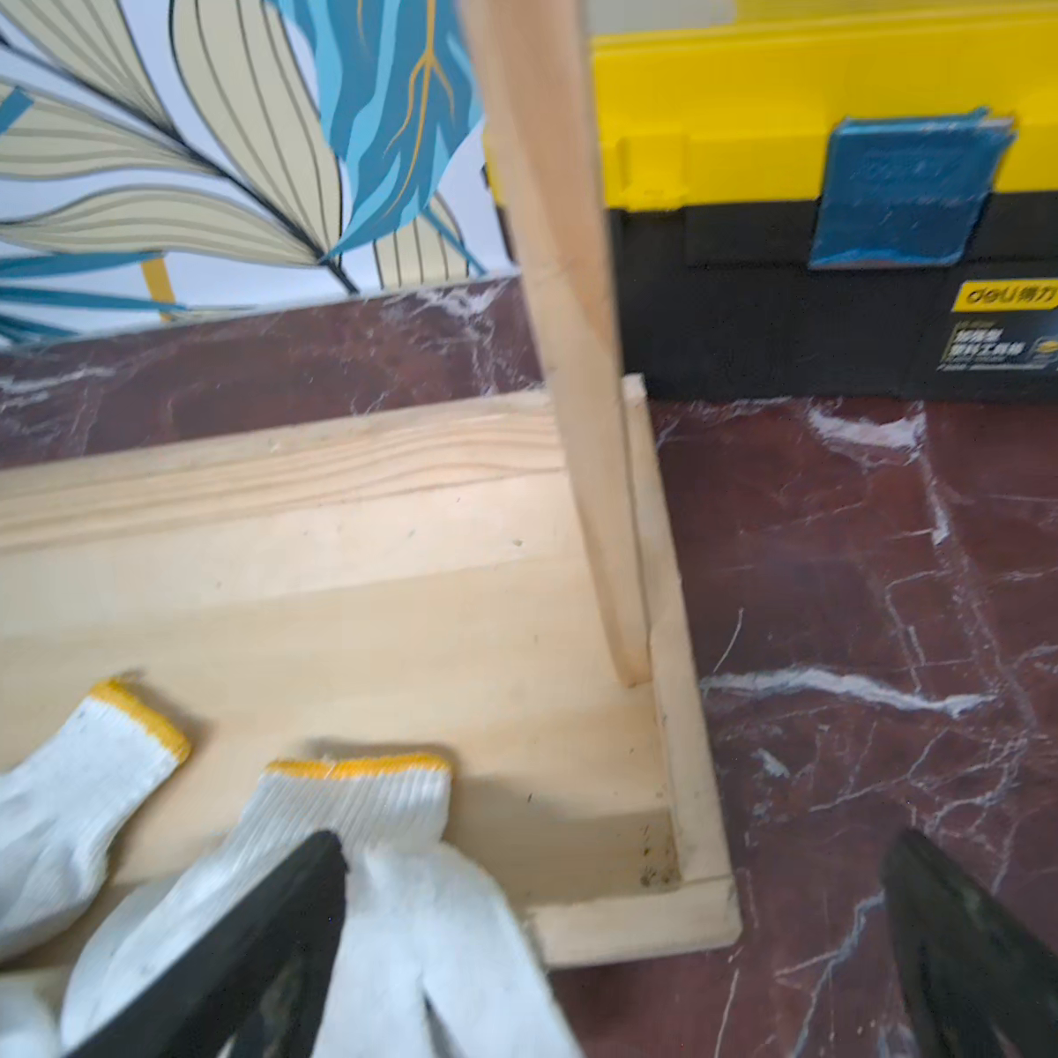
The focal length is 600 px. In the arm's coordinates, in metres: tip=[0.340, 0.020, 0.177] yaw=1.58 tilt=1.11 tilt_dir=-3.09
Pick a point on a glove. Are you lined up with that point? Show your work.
Glove: pixel (412, 880)
Spot straight below the gripper: (646, 929)
Error right in the picture ≈ -0.079 m
Error up in the picture ≈ 0.014 m
Picture right, in the arm's axes = (cos(yaw), sin(yaw)) = (cos(1.58), sin(1.58)) = (-0.009, 1.000)
Picture up, in the arm's axes = (-sin(yaw), cos(yaw)) = (-1.000, -0.009)
Move = error right × picture right + error up × picture up = -0.079 × (-0.009, 1.000) + 0.014 × (-1.000, -0.009) = (-0.013, -0.079) m
New position = tip + move = (0.340, 0.020) + (-0.013, -0.079) = (0.327, -0.059) m
Distance to move = √((-0.013)² + (-0.079)²) = 0.080 m
Lined up (within 0.02 m)? 0.080 ≥ 0.02, so no
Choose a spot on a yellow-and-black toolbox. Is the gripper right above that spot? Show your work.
Yellow-and-black toolbox: pixel (1016, 137)
Spot straight below the gripper: (646, 929)
Error right in the picture ≈ 0.153 m
Error up in the picture ≈ 0.231 m
Picture right, in the arm's axes = (cos(yaw), sin(yaw)) = (cos(1.58), sin(1.58)) = (-0.009, 1.000)
Picture up, in the arm's axes = (-sin(yaw), cos(yaw)) = (-1.000, -0.009)
Move = error right × picture right + error up × picture up = 0.153 × (-0.009, 1.000) + 0.231 × (-1.000, -0.009) = (-0.232, 0.151) m
New position = tip + move = (0.340, 0.020) + (-0.232, 0.151) = (0.108, 0.171) m
Distance to move = √((-0.232)² + 0.151²) = 0.277 m
Lined up (within 0.02 m)? 0.277 ≥ 0.02, so no
